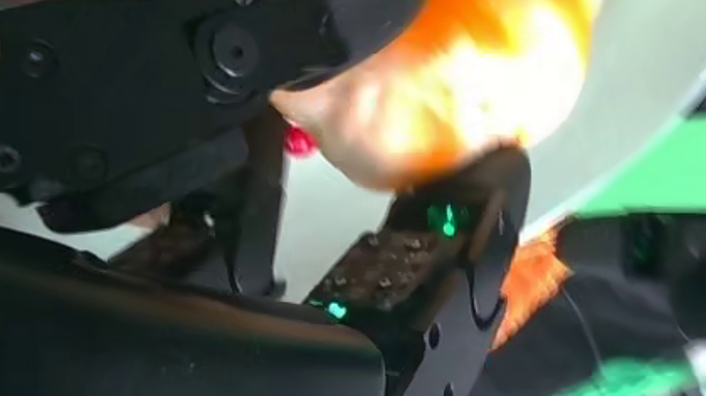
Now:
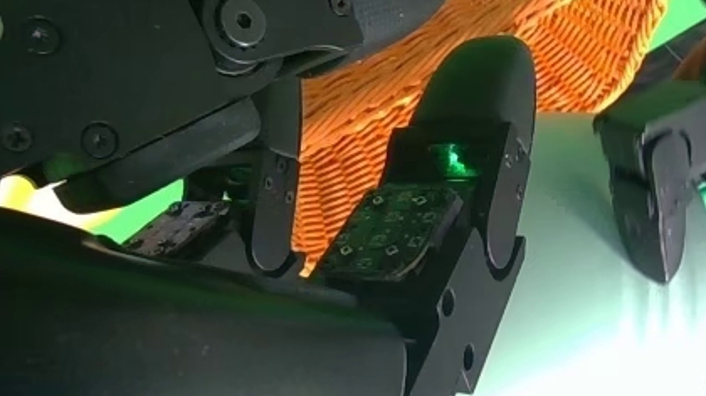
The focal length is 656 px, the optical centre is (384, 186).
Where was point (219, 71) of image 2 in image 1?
on the gripper
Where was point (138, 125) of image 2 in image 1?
on the gripper
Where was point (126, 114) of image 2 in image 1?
on the gripper
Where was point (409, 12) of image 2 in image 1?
on the gripper
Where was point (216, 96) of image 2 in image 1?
on the gripper
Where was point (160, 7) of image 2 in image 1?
on the gripper
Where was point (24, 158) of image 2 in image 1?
on the gripper
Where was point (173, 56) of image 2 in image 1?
on the gripper
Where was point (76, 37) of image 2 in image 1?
on the gripper
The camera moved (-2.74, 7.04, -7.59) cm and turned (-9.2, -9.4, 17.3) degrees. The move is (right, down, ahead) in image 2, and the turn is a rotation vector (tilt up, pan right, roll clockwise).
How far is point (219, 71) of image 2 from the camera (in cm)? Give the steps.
Match in image 1: it moves with the camera, so can't triangulate
Depth: about 8.2 cm
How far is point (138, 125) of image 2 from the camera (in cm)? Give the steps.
Match in image 1: it moves with the camera, so can't triangulate
Depth: about 7.6 cm
